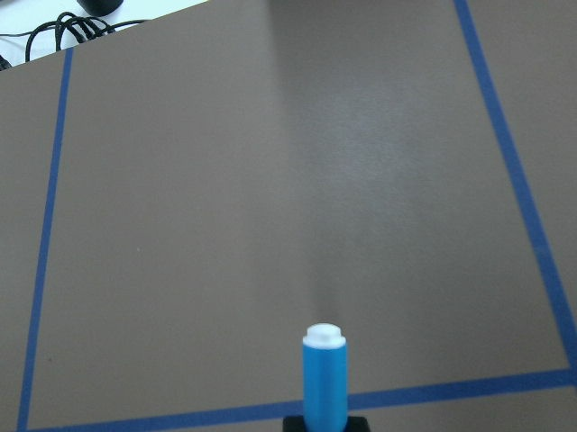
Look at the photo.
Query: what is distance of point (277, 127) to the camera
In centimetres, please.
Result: About 37 cm
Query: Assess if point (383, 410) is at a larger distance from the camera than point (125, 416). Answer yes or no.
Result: No
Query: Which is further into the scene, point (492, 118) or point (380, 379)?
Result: Point (492, 118)
